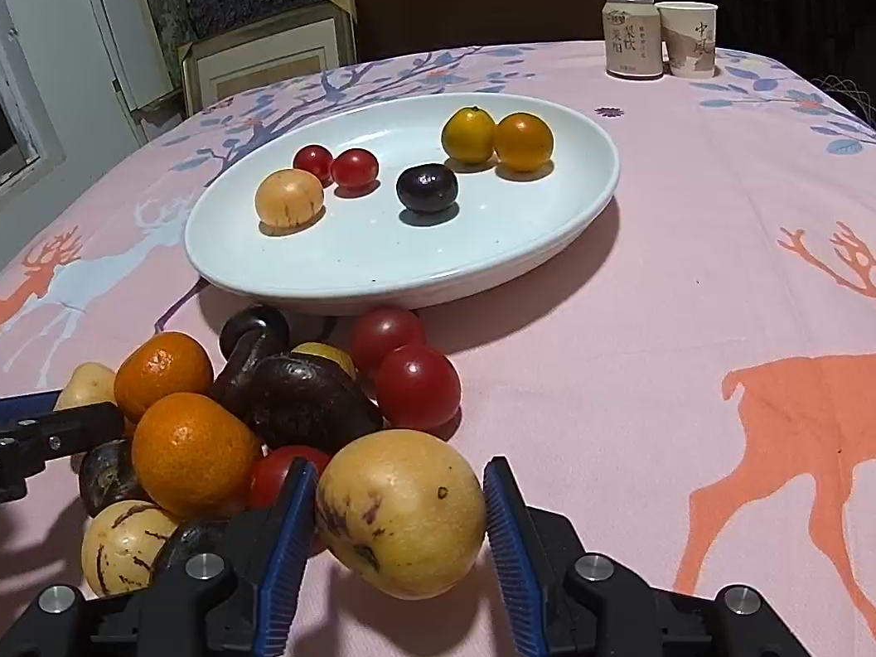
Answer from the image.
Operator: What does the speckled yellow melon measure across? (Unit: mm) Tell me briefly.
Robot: Approximately 41 mm.
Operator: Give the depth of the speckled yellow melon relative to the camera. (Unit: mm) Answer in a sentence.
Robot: It's 106 mm away.
